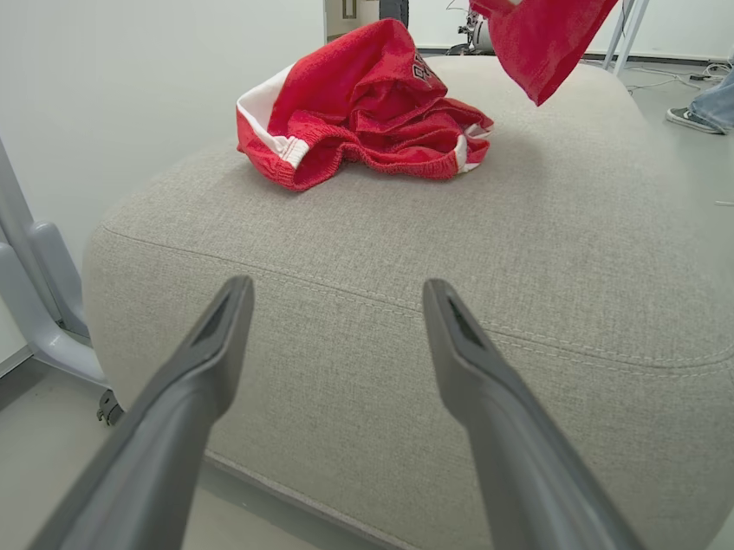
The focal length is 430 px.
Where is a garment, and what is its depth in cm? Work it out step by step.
Location: (354, 106)
Edge pixels: (236, 113), (444, 96)
Apparent size = sqrt((444 - 236)**2 + (113 - 96)**2) = 209 px
Real size ~ 17.9 cm
Depth = focal length * real size / apparent size = 430 * 17.9 / 209 = 36.8 cm
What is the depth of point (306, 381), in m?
0.297
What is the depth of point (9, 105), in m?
0.529
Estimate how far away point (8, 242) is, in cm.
56.5
